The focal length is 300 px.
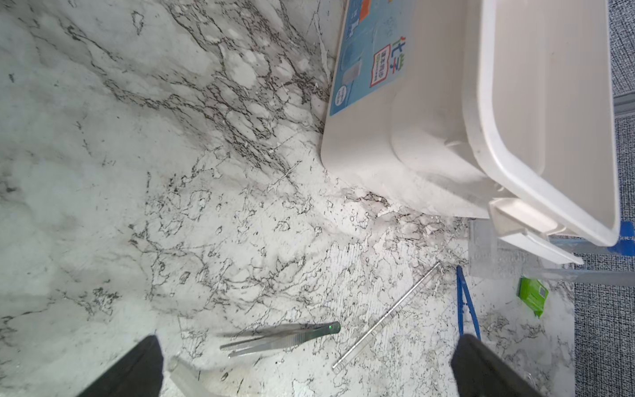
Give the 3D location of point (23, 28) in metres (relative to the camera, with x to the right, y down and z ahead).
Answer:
(-0.182, -0.098, 0.172)

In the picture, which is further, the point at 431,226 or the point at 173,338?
the point at 431,226

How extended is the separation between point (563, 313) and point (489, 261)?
0.327 m

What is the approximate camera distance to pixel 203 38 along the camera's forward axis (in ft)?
0.774

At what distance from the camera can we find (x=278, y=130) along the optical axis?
10.76 inches

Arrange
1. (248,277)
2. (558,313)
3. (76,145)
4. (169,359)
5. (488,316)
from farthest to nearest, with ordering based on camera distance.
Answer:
(558,313), (488,316), (248,277), (169,359), (76,145)

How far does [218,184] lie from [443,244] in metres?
0.311

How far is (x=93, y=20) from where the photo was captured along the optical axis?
19.3 centimetres

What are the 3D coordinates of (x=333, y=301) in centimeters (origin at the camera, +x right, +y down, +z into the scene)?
(1.5, 9.4, 30.0)

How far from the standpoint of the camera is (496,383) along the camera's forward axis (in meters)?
0.073

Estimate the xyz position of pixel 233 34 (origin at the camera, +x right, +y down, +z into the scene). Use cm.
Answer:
(-7.4, -13.4, 25.1)

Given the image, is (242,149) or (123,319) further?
(242,149)

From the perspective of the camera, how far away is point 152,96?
0.213 meters

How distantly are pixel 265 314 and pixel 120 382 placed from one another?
186 millimetres

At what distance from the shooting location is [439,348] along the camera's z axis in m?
0.393

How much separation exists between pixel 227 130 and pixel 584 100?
1.130ft

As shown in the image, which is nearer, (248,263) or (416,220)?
(248,263)

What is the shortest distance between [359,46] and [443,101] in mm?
130

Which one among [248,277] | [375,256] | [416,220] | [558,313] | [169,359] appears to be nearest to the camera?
[169,359]

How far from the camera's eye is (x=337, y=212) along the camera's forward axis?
0.309 meters

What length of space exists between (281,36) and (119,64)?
144 millimetres

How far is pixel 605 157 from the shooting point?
0.913 ft

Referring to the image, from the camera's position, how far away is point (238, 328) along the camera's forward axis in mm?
243
